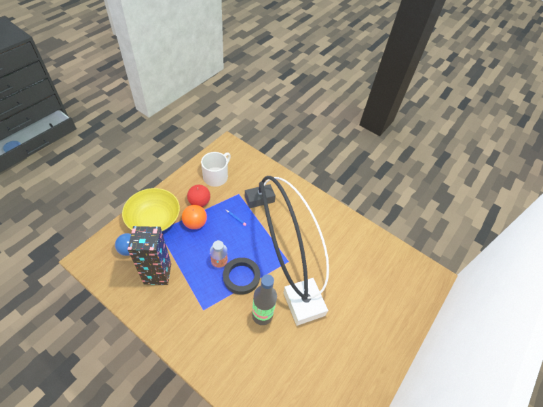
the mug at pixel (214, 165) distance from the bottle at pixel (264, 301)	0.60 meters
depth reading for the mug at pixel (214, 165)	1.39 meters
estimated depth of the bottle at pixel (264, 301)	0.96 meters
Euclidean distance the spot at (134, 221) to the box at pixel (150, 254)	0.29 meters
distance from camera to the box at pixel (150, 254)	0.98 meters
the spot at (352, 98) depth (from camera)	2.81 meters
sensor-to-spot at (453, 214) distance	2.26 meters
